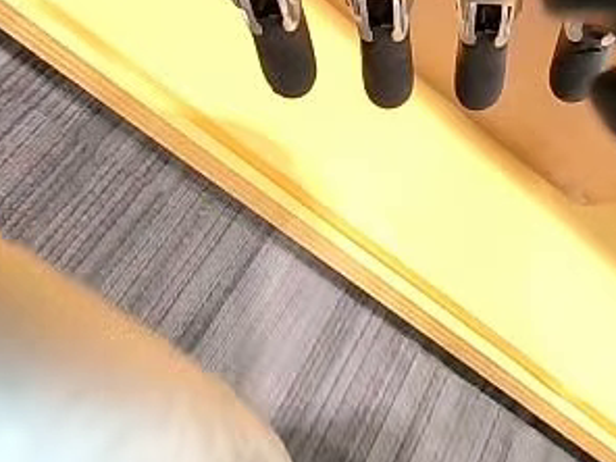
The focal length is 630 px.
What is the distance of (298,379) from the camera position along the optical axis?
1.918 ft

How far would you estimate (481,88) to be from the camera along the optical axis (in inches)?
7.03

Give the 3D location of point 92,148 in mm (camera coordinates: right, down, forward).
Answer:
(-172, -69, 572)

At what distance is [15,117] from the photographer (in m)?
0.562

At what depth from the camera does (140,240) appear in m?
0.570

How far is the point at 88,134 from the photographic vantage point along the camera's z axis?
575 mm

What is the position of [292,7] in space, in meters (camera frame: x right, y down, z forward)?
(-0.003, -0.049, 0.139)

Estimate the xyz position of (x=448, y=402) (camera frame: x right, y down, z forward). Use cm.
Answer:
(14.1, 17.3, 62.4)

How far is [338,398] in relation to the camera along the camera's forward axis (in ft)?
1.944

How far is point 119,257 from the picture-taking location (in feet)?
1.846

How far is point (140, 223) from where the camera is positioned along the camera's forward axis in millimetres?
572

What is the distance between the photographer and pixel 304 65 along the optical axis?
161 mm
